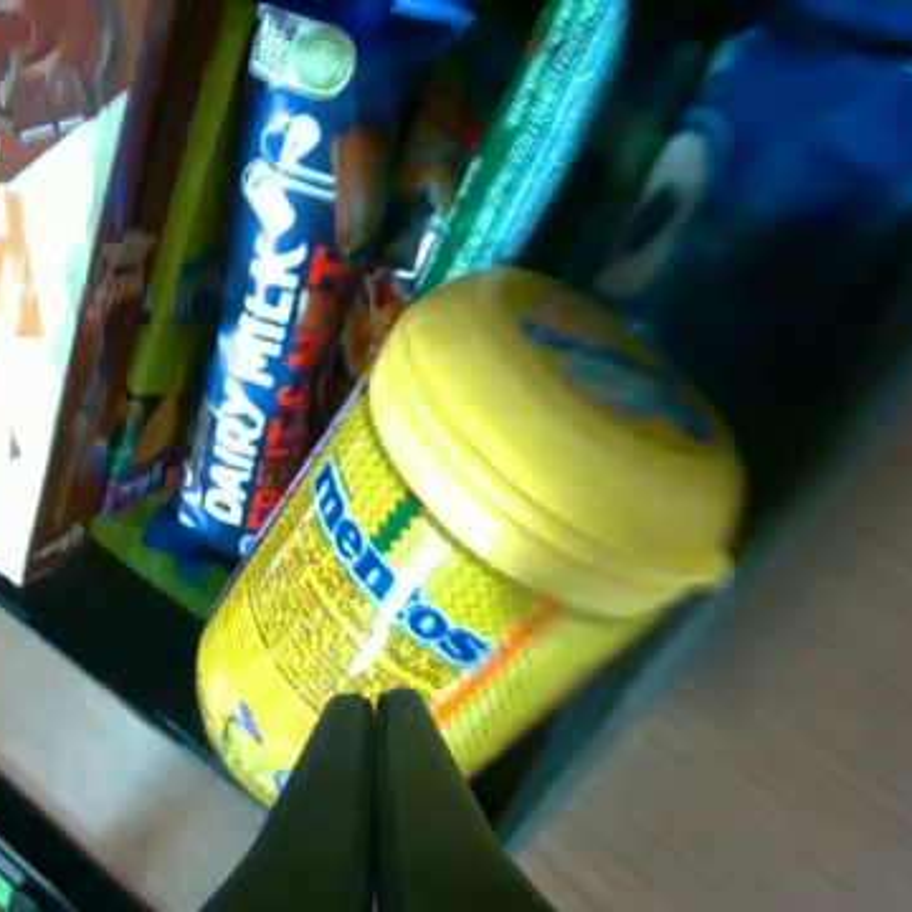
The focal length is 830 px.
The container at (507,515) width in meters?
Somewhere near 0.053m.
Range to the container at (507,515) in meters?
0.102m or so.
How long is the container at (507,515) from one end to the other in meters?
Best guess, 0.097m.
